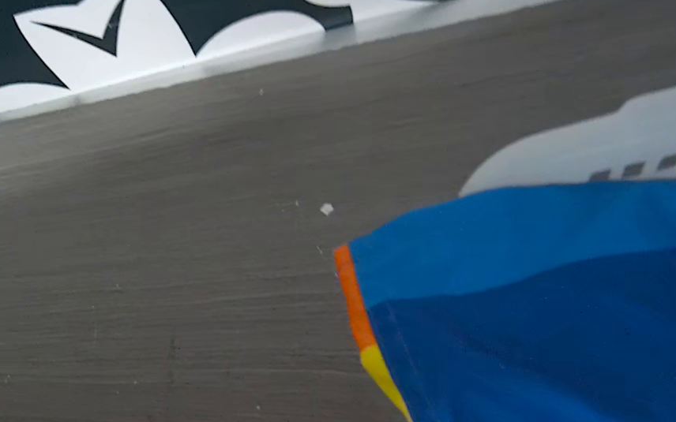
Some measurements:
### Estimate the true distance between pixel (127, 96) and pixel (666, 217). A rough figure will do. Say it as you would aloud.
thirty-five centimetres

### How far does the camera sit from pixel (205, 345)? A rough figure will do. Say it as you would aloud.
thirty-three centimetres

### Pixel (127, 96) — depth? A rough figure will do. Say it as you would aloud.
forty-one centimetres

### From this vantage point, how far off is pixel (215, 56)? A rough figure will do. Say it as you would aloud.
forty centimetres

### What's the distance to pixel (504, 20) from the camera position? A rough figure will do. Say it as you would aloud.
thirty-seven centimetres

